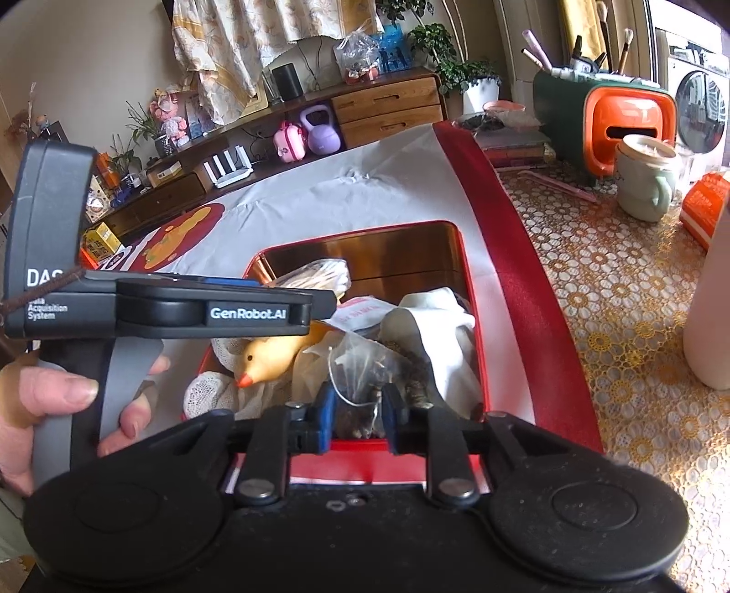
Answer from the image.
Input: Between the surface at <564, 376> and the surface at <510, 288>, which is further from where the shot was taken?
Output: the surface at <510, 288>
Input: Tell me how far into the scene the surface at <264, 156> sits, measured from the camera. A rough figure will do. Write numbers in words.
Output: seventy-one inches
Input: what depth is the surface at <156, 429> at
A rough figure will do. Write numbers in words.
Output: ten inches
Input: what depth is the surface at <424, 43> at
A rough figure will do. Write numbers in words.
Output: forty-eight inches
